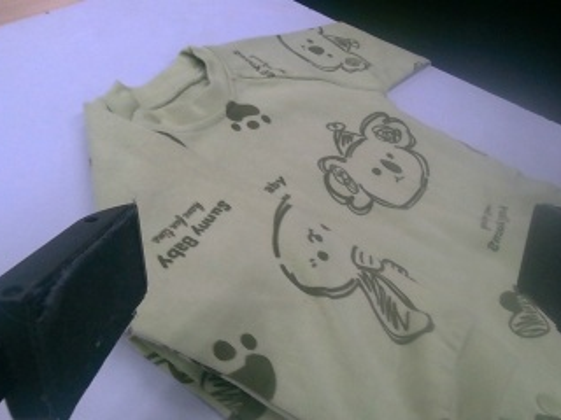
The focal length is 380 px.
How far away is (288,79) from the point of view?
28.9cm

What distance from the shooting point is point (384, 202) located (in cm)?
22.6

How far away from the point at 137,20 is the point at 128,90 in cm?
10.0

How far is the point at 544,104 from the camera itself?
0.339 metres

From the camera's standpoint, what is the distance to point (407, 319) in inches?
6.88

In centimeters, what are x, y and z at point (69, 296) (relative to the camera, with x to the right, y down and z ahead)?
(-3.5, 1.4, 6.4)

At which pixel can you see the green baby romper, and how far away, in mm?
[340, 263], 187 mm

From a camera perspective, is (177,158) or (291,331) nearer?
(291,331)

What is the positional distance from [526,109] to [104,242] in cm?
37.9

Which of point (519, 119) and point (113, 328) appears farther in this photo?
point (519, 119)

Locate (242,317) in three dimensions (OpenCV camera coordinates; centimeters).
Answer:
(-1.6, 4.5, 15.9)

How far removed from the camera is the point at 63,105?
226 mm

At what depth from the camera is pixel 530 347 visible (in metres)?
0.176

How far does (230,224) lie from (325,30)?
254 millimetres

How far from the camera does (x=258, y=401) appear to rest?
0.141m

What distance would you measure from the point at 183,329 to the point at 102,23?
0.253m

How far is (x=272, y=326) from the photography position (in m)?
0.159

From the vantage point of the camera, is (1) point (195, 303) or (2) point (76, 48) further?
(2) point (76, 48)
